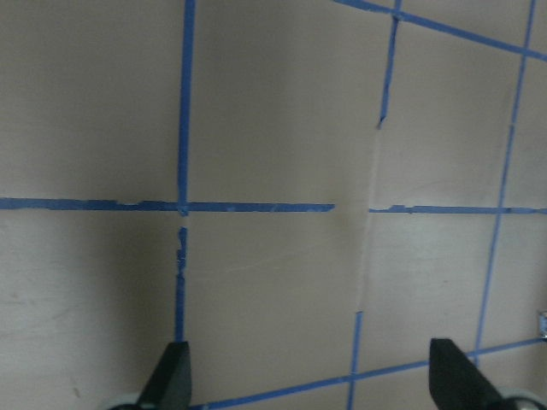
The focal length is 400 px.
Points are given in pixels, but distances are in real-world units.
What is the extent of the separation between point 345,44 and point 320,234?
0.225m

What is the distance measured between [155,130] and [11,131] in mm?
121

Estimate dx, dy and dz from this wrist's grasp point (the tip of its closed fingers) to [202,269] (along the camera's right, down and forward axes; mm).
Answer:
(-94, 12, 276)

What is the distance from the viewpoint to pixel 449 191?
0.566 metres

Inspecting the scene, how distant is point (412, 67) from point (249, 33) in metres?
0.220

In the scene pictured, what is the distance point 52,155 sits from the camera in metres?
0.357

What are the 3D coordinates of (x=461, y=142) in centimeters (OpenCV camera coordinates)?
(26.0, -9.1, 55.7)

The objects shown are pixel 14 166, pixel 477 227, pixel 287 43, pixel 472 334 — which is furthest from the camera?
pixel 472 334

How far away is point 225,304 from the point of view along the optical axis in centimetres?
45.5

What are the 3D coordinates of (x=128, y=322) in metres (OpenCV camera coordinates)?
(-0.154, 0.121, 0.414)

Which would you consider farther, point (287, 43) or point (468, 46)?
point (468, 46)

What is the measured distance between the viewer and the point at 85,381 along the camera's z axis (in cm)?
40.7

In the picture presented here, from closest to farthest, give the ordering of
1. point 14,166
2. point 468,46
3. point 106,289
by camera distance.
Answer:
1. point 14,166
2. point 106,289
3. point 468,46

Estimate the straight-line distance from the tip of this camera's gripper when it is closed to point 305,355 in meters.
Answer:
0.382

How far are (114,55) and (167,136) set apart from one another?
0.085 meters

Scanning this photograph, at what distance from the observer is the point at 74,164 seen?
1.201ft

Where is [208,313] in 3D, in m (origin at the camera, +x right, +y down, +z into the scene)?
(-0.077, 0.122, 0.449)

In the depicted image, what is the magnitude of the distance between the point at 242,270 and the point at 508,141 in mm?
449

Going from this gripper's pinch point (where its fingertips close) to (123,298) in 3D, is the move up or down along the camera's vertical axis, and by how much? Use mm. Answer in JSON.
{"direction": "down", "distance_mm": 37}

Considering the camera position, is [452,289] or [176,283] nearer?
[176,283]

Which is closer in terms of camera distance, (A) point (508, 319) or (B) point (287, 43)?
(B) point (287, 43)

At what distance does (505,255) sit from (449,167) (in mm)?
206

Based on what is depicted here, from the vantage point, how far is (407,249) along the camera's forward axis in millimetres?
554

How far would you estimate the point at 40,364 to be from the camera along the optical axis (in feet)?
1.269

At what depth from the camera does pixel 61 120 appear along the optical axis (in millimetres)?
355

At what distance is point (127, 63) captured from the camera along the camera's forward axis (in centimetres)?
36.7

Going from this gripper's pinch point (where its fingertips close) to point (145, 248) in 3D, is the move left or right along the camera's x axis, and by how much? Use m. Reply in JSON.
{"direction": "left", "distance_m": 0.146}
